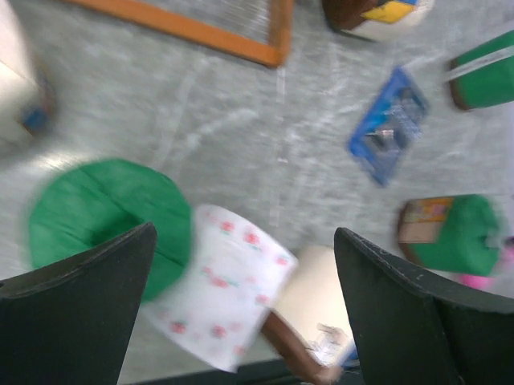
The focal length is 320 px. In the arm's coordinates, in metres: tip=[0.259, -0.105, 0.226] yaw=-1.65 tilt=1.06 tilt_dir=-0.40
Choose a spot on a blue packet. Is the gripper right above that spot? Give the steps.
Blue packet: at (388, 130)
Where the gripper would land: (183, 228)
Offset right in the image ≈ 0.337 m
Offset up in the image ≈ 0.151 m
Image right, in the arm's axes = (cos(yaw), sin(yaw)) = (cos(-1.65), sin(-1.65)) = (-0.079, -0.997)
Image up, in the arm's axes = (-sin(yaw), cos(yaw)) = (0.997, -0.079)
Move = offset right · image right + offset up · image up = 0.337 · (-0.079, -0.997) + 0.151 · (0.997, -0.079) = (0.124, -0.348) m
Goal = tip + move = (0.259, -0.105) + (0.124, -0.348) = (0.383, -0.453) m
Length of the move = √(0.124² + (-0.348)²) = 0.369 m
Lined up (within 0.02 m)? 0.369 ≥ 0.02, so no
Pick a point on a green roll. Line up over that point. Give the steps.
Green roll: at (452, 233)
Where the gripper would land: (183, 228)
Offset right in the image ≈ 0.361 m
Offset up in the image ≈ -0.004 m
Image right, in the arm's axes = (cos(yaw), sin(yaw)) = (cos(-1.65), sin(-1.65)) = (-0.079, -0.997)
Image up, in the arm's axes = (-sin(yaw), cos(yaw)) = (0.997, -0.079)
Move = offset right · image right + offset up · image up = 0.361 · (-0.079, -0.997) + (-0.004) · (0.997, -0.079) = (-0.033, -0.360) m
Goal = tip + move = (0.259, -0.105) + (-0.033, -0.360) = (0.226, -0.465) m
Length of the move = √((-0.033)² + (-0.360)²) = 0.362 m
Lined up already (within 0.02 m)? 0.362 ≥ 0.02, so no
